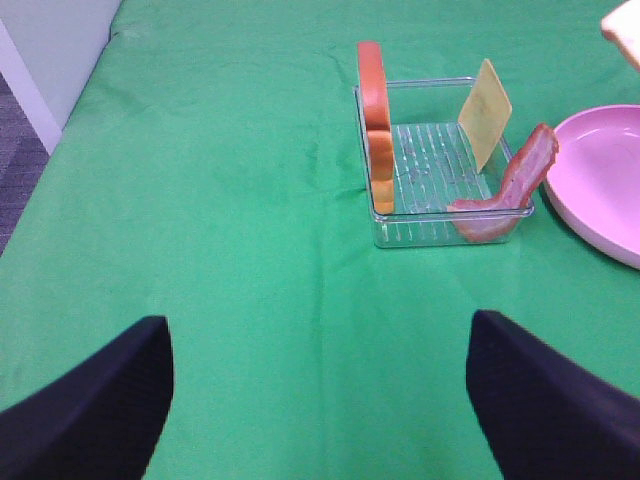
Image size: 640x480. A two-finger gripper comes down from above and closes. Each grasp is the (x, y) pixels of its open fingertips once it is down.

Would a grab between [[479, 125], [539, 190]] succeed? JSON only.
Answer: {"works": false, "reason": "slips"}

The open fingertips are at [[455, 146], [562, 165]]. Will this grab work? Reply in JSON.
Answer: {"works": true}

